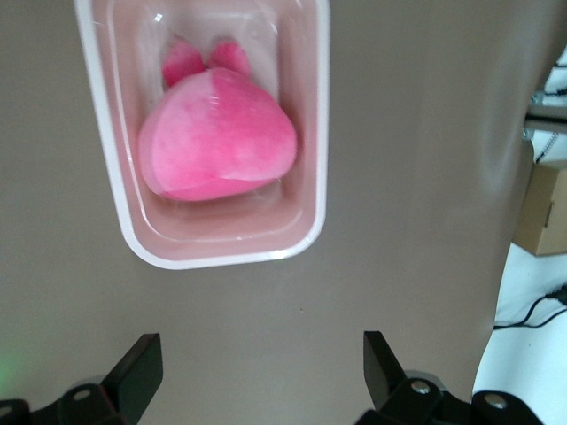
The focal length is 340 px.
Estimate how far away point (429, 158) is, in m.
0.583
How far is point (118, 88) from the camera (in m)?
0.364
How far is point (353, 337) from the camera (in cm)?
69.3
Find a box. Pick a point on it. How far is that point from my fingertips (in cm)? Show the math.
Where the fingertips would meet: at (262, 338), depth ≈ 16.4 cm
Box: at (542, 226), depth ≈ 61.9 cm
Forward = object depth - fingertip depth = 61.9 - 16.4 = 45.5 cm
Right of the fingertips ≈ 48.0 cm
Down from the fingertips ≈ -3.7 cm
Total distance = √(forward² + right² + down²) = √(45.5² + 48.0² + (-3.7)²) = 66.2 cm
